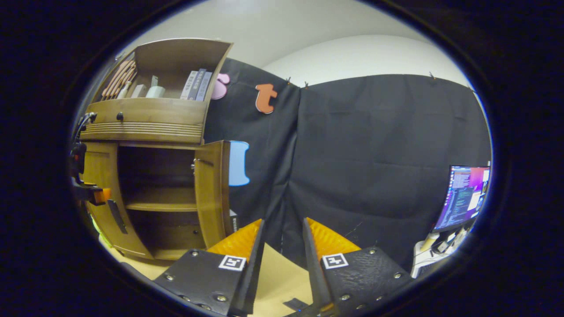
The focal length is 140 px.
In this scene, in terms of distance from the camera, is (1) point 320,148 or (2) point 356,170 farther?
(1) point 320,148

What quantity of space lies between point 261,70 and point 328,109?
0.690 metres

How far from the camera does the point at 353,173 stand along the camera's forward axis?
757mm

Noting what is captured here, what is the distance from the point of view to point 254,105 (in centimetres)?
92.8

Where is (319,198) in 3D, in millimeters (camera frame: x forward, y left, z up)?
(902, -245, -284)

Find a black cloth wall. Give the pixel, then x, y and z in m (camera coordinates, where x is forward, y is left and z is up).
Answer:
(374, 167), at (0.669, -0.511, -0.036)

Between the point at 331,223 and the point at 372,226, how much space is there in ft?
0.935

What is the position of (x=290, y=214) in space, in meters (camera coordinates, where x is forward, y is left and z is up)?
(1.135, -0.066, -0.516)

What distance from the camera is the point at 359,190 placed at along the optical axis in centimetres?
71.3

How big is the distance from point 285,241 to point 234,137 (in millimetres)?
1134

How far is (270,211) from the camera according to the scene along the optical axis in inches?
42.51

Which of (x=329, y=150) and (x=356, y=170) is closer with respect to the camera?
(x=356, y=170)

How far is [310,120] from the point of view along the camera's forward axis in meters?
1.023

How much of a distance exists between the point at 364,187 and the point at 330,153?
0.333 meters

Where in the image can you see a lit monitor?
(462,196)

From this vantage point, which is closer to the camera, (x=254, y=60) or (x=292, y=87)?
(x=292, y=87)

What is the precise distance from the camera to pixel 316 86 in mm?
1028

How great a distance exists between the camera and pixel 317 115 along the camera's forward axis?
99.0cm

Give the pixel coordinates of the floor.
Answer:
[277,273]

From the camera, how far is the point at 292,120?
1.109m

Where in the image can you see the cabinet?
[146,123]
